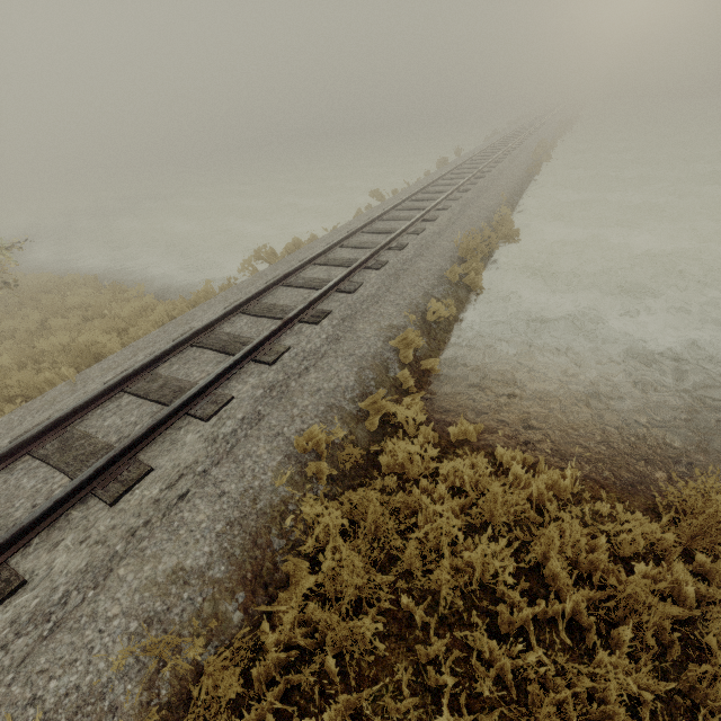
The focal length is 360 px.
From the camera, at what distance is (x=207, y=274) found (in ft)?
41.7

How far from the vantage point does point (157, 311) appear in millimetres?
9016

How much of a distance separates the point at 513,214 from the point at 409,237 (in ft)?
19.1

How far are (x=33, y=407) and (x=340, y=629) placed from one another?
6.37 m

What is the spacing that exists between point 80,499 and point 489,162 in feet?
71.8

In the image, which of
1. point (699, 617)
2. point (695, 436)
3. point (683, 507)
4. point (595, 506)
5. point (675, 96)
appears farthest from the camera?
point (675, 96)

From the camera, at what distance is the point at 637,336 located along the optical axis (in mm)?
6840

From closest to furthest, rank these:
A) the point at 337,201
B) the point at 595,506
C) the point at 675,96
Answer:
the point at 595,506 < the point at 337,201 < the point at 675,96

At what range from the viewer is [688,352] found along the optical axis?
6.28m

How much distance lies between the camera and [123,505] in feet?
13.2

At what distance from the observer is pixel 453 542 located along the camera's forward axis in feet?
13.0

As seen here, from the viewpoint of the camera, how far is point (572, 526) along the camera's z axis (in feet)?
11.3

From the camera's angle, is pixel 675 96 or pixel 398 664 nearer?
pixel 398 664

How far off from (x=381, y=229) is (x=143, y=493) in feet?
32.7

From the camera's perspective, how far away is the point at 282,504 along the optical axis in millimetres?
4105

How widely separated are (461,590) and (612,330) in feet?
19.8

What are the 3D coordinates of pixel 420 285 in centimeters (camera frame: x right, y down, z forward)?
(139, -172, 829)

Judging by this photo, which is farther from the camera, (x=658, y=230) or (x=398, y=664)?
(x=658, y=230)

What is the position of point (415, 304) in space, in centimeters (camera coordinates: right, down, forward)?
(115, -118, 761)

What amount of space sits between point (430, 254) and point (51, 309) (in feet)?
35.1

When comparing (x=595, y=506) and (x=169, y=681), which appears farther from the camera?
(x=595, y=506)

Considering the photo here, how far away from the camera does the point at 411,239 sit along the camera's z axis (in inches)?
415
